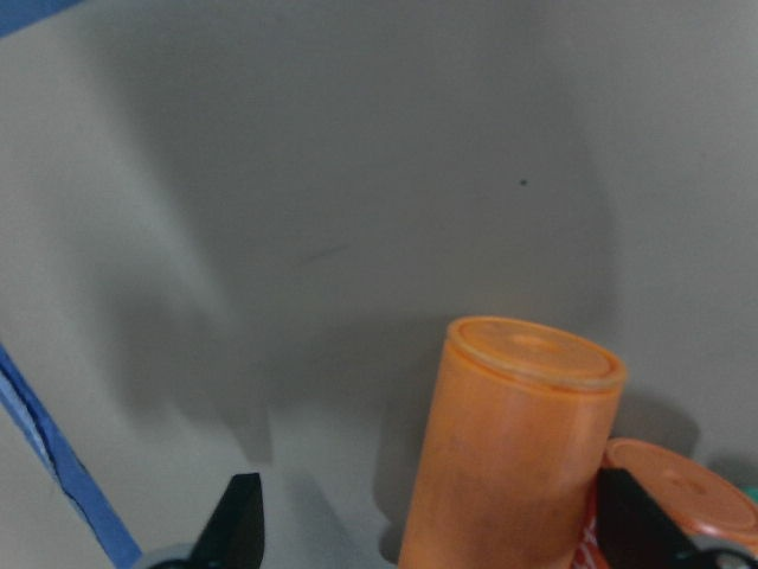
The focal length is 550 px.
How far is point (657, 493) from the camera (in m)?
0.146
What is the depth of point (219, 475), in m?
0.174
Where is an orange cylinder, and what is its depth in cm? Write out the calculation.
Position in the image: (525, 402)
Endpoints: (425, 436), (595, 474)
Span in pixels = sqrt((595 - 425)^2 + (474 - 436)^2) = 174 px
Real span: about 4.4 cm
Depth = focal length * real span / span in pixels = 550 * 4.4 / 174 = 13.9 cm
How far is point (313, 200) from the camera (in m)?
0.153
